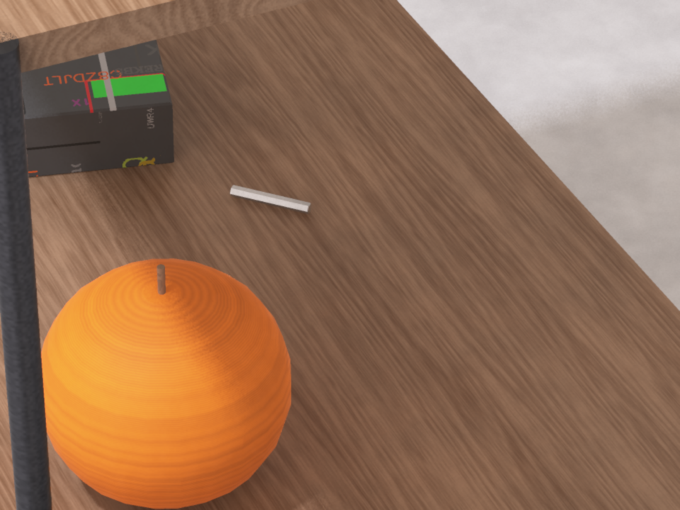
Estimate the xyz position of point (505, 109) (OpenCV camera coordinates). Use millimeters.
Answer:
(96, -84, 1549)

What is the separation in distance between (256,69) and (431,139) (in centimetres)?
8.3

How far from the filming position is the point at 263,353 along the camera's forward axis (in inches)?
33.03

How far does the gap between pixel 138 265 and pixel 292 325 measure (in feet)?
0.340

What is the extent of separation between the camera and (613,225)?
1.463 metres

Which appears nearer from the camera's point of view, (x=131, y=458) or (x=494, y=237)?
(x=131, y=458)

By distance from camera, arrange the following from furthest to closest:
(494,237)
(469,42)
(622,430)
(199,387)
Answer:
(469,42)
(494,237)
(622,430)
(199,387)

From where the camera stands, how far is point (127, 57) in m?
1.027

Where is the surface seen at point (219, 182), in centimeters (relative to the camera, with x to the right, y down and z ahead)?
(-4.5, -2.7, 101.1)

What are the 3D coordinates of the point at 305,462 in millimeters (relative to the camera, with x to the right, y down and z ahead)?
(-11, 69, 889)

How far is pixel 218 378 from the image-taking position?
826 mm

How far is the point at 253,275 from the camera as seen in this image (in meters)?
0.967

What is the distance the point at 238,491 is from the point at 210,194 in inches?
6.43

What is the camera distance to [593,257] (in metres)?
0.978

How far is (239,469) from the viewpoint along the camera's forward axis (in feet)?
2.763

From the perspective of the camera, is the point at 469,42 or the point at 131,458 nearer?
the point at 131,458

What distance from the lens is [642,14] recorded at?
5.349ft

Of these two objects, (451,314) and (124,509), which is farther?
(451,314)

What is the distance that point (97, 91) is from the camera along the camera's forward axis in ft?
3.307

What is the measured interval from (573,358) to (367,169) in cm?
13.1

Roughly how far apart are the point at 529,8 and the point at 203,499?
0.833 meters

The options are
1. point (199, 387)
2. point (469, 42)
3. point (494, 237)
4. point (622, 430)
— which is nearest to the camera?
point (199, 387)

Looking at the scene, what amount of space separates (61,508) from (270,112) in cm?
23.4
